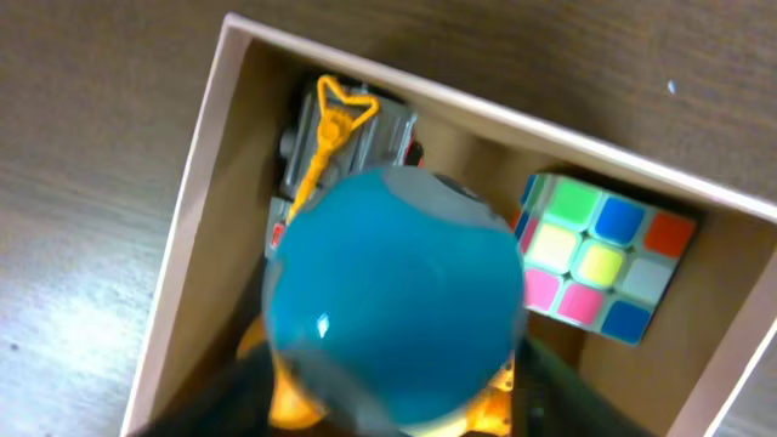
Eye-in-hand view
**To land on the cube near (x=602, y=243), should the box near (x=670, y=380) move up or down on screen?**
Up

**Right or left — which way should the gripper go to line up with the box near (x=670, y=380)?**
Right

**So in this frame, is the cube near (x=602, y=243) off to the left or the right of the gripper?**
Right

